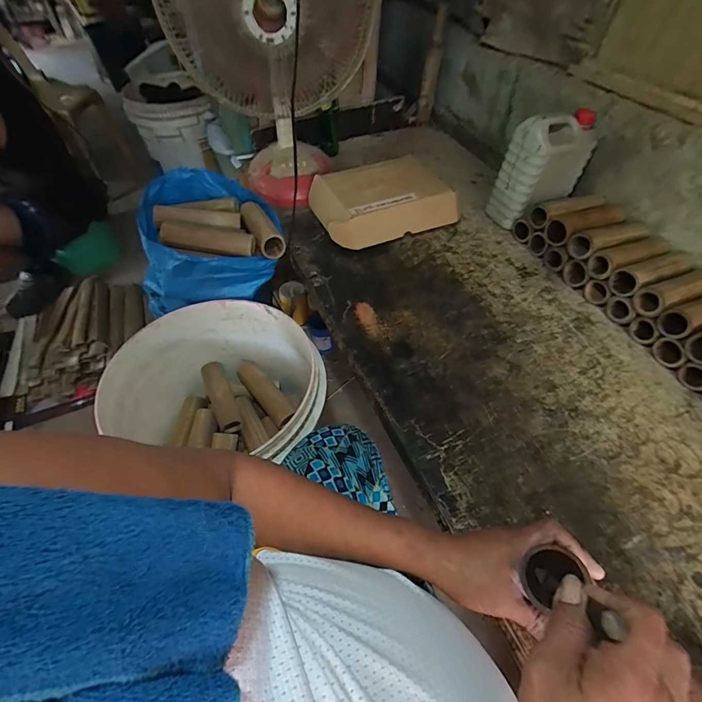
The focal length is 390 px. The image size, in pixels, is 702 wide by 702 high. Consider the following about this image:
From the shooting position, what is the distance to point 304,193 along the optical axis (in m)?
0.972

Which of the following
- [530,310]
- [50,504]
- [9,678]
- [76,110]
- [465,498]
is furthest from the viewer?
[76,110]

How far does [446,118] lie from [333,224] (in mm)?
746

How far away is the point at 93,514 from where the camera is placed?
18.7 cm

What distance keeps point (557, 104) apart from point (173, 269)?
3.143 feet

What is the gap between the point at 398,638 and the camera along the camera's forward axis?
0.294m

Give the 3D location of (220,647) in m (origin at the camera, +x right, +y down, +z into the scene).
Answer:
(-0.066, 0.150, 0.198)

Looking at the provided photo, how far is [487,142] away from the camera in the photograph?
1.167 meters

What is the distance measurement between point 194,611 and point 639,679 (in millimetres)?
241

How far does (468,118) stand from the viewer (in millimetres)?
1241

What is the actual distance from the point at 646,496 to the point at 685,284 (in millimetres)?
417

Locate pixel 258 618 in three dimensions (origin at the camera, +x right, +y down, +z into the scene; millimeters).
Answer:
(-61, 177, 257)

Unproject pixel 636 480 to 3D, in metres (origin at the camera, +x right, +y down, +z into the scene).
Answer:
(0.413, 0.188, 0.564)

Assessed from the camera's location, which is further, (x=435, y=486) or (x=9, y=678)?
(x=435, y=486)

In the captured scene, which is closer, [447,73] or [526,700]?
[526,700]

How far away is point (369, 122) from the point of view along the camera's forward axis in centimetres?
121.3

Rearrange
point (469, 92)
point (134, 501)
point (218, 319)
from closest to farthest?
point (134, 501)
point (218, 319)
point (469, 92)

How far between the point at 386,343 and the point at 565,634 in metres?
0.518

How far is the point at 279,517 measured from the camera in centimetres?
37.9

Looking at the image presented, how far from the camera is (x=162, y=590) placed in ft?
0.632

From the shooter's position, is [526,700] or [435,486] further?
[435,486]

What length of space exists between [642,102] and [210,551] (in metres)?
1.086

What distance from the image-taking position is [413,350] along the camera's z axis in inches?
27.84
